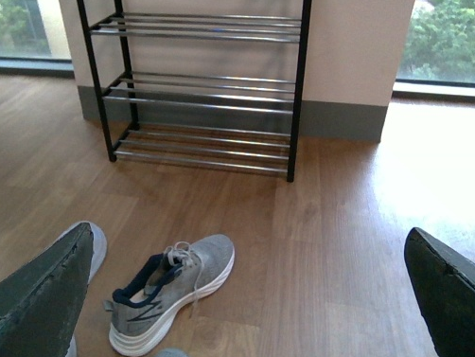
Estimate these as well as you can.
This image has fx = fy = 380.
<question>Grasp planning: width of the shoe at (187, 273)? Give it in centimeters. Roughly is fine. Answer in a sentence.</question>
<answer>The shoe at (187, 273) measures 9 centimeters across.</answer>
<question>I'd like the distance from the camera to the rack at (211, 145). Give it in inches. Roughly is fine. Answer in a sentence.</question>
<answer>The range from the camera to the rack at (211, 145) is 44 inches.</answer>
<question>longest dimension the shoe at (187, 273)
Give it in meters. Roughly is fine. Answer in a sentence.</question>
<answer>Physically, the shoe at (187, 273) is about 0.26 meters in length.</answer>
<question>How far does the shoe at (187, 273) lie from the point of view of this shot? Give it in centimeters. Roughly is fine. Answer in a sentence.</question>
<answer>The shoe at (187, 273) lies at roughly 64 centimeters from the camera.</answer>
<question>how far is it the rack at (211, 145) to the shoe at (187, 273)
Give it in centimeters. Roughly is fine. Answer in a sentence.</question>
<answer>The distance separating the rack at (211, 145) and the shoe at (187, 273) is roughly 53 centimeters.</answer>
